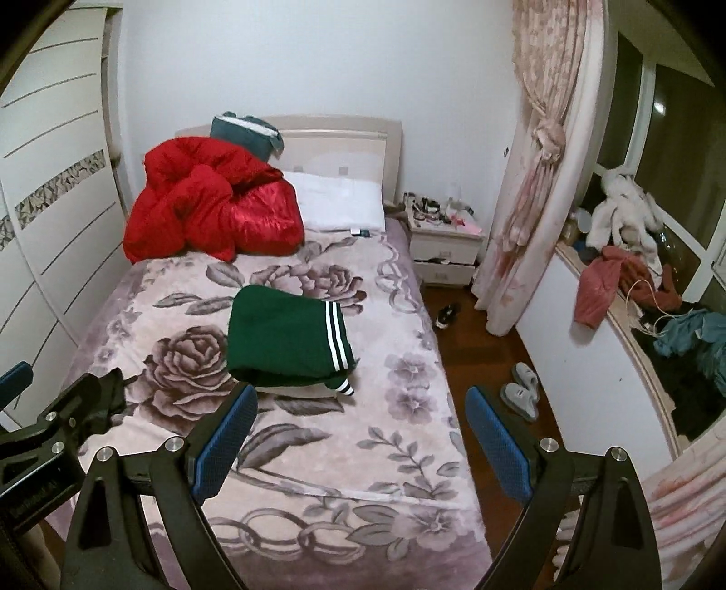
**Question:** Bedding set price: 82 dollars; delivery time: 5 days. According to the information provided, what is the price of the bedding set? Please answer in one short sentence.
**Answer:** The price of the bedding set is 82 dollars.

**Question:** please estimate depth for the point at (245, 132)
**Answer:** 45.5 inches

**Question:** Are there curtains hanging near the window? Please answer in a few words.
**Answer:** Yes, pink patterned curtains.

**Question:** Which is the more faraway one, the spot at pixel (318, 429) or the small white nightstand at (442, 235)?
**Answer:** The small white nightstand at (442, 235)

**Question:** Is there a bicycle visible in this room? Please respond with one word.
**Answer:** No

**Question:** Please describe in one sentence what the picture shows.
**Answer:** The picture shows a bedroom with a floral-covered bed bearing a folded green garment and a bundled red quilt, beside a nightstand and a cluttered windowsill, with gripper fingers in the foreground.

